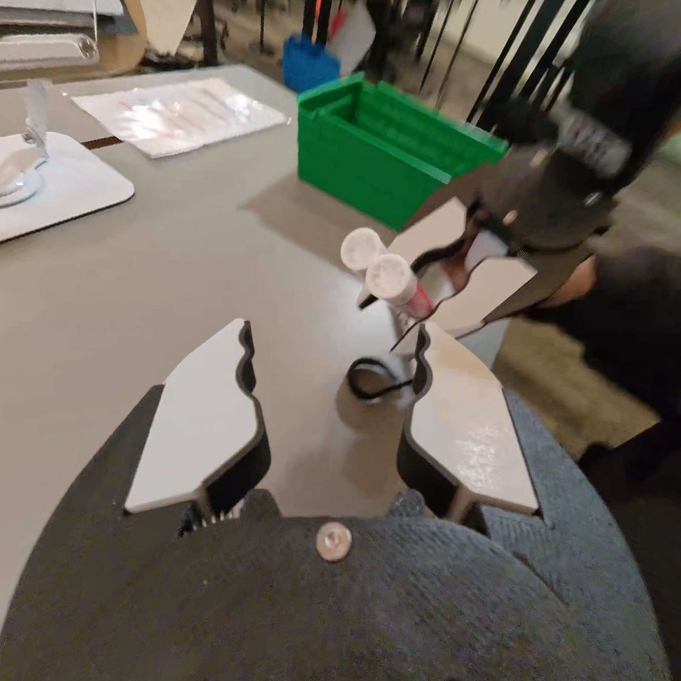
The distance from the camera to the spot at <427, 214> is 8 inches.
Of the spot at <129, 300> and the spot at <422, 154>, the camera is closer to the spot at <129, 300>.
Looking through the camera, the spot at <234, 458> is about 3 inches away.
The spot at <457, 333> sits 7 inches from the camera.
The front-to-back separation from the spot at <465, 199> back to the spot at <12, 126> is 7 inches.
